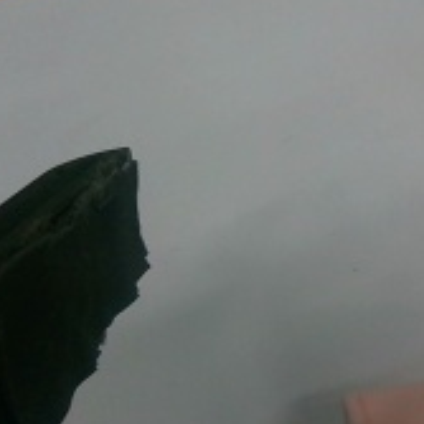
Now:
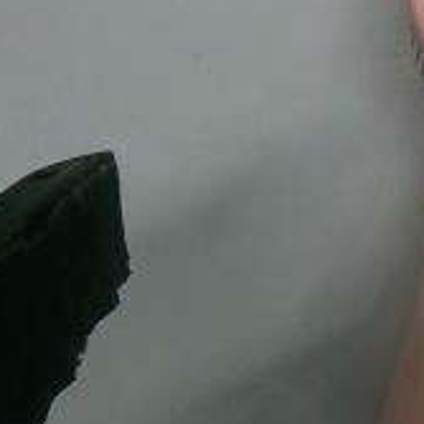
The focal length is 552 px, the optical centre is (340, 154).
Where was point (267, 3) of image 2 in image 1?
out of view
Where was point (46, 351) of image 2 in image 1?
on the gripper
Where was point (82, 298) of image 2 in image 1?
on the gripper
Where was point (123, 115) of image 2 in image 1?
[272, 333]
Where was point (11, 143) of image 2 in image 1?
[141, 360]
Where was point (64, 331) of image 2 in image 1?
on the gripper
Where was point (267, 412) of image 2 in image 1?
out of view
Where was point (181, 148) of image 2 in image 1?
[343, 380]
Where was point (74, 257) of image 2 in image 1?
on the gripper
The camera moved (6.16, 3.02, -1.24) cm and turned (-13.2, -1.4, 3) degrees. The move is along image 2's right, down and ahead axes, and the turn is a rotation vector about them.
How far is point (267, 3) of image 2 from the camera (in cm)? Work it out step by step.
In image 1: out of view, so can't triangulate
Depth by eye ≈ 20.6 cm
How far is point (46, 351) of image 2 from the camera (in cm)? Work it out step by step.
In image 1: it moves with the camera, so can't triangulate
Depth by eye ≈ 6.9 cm
